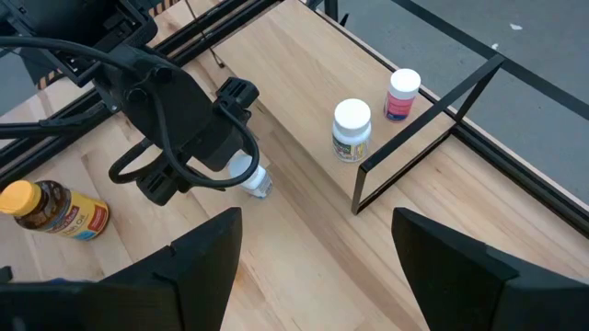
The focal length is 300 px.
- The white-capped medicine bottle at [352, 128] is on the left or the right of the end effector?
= right
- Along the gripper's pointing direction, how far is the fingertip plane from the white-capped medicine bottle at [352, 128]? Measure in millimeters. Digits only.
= 257
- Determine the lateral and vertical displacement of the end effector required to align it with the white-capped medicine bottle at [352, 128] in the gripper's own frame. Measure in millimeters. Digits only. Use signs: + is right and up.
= [62, -26]
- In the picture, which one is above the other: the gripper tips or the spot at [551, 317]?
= the gripper tips
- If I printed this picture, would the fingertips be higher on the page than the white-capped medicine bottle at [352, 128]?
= no
